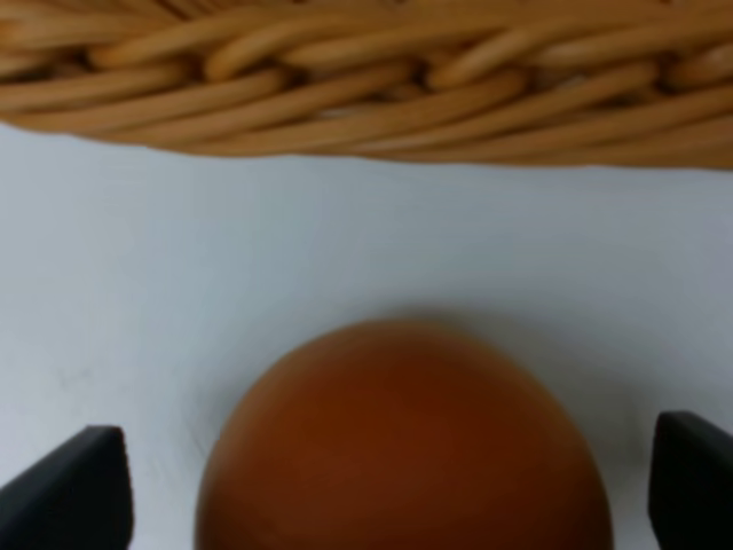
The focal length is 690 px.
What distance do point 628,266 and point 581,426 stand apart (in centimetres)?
3.2

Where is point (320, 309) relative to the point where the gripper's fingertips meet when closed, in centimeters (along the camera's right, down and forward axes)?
(-1.4, -2.5, 1.8)

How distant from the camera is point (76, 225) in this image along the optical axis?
0.143 meters

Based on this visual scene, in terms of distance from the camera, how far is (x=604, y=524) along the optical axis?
106 millimetres

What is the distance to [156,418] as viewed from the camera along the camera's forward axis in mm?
140

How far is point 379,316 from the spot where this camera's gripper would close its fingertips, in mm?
29

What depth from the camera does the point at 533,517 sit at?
0.098 metres

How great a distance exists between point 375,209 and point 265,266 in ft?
0.082

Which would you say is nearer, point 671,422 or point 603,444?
point 671,422

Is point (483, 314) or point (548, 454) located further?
point (483, 314)

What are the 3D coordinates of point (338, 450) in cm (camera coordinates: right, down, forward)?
(-0.4, 2.5, 10.0)

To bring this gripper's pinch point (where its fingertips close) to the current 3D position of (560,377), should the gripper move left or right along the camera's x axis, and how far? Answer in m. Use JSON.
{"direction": "right", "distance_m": 0.033}

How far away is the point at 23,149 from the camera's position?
144 millimetres

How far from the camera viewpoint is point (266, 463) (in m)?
0.102

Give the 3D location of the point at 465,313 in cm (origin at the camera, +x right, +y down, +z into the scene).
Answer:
(2.0, 0.7, 13.6)

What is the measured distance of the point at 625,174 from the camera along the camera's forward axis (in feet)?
0.440

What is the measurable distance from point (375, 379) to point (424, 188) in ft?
0.157

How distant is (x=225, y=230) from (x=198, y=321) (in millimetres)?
19

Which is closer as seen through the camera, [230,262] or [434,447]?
[434,447]

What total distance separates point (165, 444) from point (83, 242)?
45mm

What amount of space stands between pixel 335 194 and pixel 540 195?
40 millimetres

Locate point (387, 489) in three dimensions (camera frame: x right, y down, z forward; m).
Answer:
(0.003, 0.029, 0.097)

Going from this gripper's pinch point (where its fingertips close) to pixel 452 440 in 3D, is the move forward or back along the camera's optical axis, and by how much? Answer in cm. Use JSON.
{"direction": "back", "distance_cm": 2.0}

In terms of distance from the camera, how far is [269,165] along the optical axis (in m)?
0.139

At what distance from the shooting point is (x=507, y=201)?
136 mm
